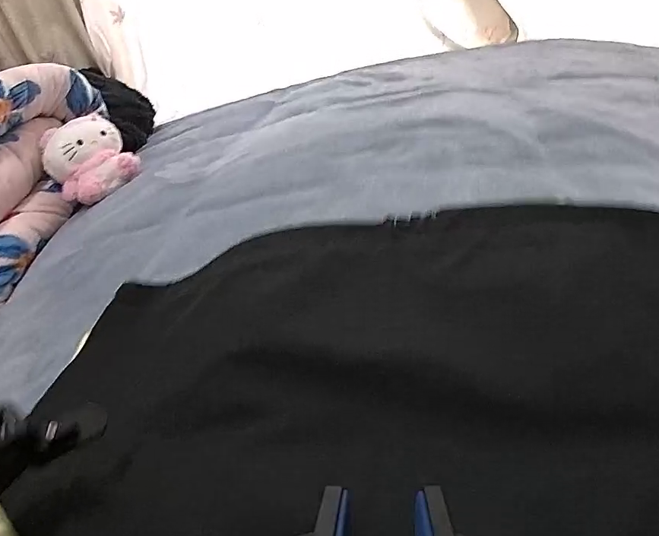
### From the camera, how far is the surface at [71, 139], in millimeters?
806 millimeters

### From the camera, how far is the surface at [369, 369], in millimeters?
220 millimeters

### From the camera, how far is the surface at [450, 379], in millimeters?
202 millimeters

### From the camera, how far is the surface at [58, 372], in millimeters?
396 millimeters

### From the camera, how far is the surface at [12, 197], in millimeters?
735 millimeters

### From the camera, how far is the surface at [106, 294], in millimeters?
490 millimeters

